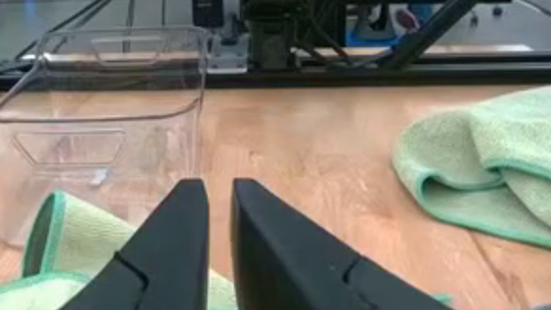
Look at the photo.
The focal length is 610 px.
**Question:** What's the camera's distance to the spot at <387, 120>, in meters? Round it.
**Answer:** Approximately 0.66 meters

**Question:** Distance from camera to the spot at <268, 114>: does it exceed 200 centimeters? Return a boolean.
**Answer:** False

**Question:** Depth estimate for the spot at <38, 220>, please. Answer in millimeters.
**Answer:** Approximately 353 millimeters

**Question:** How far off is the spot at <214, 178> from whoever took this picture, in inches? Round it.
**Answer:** Approximately 21 inches

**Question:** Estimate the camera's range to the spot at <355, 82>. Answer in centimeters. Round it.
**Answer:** Approximately 77 centimeters

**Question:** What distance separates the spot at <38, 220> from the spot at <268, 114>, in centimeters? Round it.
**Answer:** Approximately 36 centimeters

